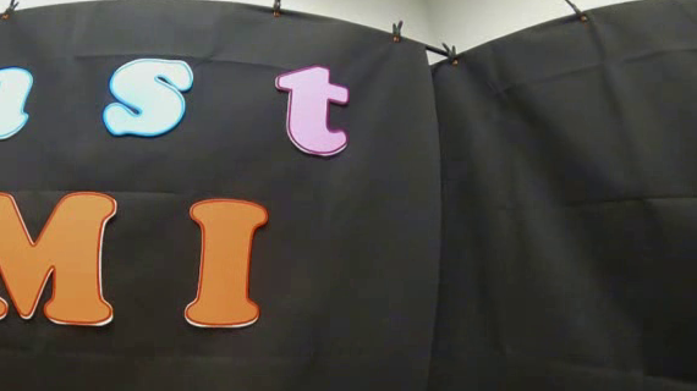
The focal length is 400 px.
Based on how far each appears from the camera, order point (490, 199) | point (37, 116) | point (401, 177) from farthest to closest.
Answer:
point (401, 177) > point (490, 199) > point (37, 116)

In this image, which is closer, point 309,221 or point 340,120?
point 309,221

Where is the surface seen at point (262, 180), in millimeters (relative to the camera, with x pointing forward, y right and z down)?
(864, -189, -42)

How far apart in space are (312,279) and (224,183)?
311 mm

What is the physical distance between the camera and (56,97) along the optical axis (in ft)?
2.31

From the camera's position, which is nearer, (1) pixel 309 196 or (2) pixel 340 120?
(1) pixel 309 196

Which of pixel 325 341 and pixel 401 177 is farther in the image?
pixel 401 177

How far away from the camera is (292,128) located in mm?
923

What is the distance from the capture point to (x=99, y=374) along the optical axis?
2.005 feet

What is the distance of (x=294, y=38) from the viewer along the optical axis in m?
1.00

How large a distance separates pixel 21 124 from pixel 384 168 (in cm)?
88.6

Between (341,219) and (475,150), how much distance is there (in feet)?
1.38

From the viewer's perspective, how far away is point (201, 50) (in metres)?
0.88

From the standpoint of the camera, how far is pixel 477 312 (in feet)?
2.79

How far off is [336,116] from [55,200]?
694mm

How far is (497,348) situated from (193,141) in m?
0.85

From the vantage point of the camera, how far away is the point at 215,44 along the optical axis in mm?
900

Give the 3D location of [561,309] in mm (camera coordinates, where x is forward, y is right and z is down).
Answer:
(689, 449, 225)

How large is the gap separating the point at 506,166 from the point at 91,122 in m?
0.96

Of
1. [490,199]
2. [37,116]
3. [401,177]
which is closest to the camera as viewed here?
[37,116]

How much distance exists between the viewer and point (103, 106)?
2.450 ft

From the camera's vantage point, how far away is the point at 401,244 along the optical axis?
968 millimetres

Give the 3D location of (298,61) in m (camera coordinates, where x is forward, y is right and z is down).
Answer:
(0.986, -0.111, -0.411)
